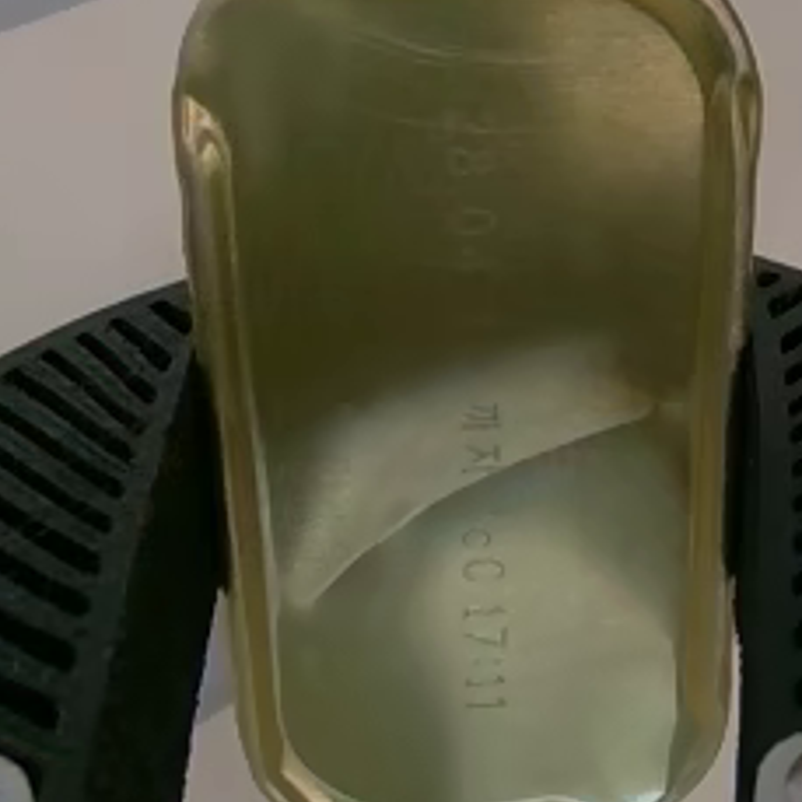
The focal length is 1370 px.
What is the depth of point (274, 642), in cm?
11.9
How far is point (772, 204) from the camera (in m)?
0.420
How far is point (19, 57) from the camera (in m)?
0.445
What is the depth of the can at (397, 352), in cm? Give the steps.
Physical span ~ 4.5 cm
Edge pixels: (200, 357), (739, 344)
Span in pixels = sqrt((739 - 200)**2 + (357 - 344)**2) = 539 px
Depth = focal length * physical span / span in pixels = 1370 * 4.5 / 539 = 11.4 cm
